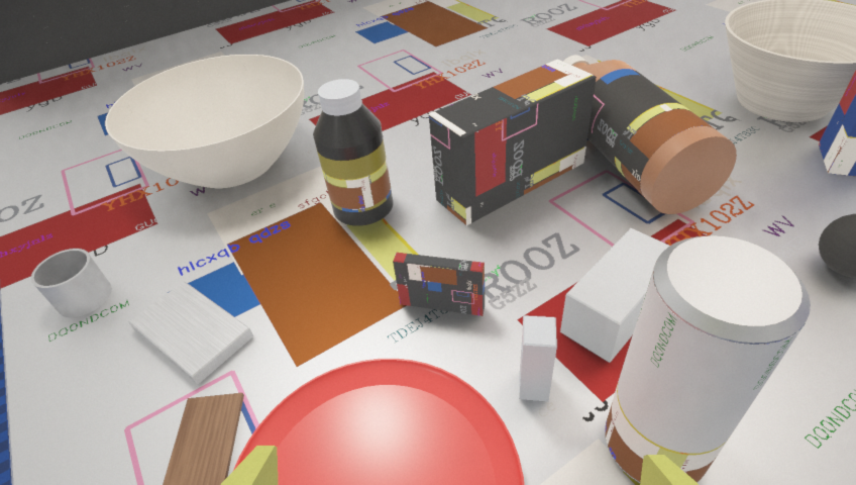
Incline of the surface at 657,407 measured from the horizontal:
90°
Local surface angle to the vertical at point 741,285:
90°
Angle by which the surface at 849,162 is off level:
90°
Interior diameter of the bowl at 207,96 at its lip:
170 millimetres
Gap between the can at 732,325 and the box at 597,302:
27 millimetres
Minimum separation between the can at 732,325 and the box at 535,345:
33 millimetres
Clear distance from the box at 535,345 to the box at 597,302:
31 millimetres
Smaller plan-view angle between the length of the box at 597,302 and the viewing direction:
48°
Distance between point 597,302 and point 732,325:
131 millimetres
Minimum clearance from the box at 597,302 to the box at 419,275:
52 millimetres
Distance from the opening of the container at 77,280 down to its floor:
29 millimetres
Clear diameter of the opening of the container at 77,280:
35 millimetres
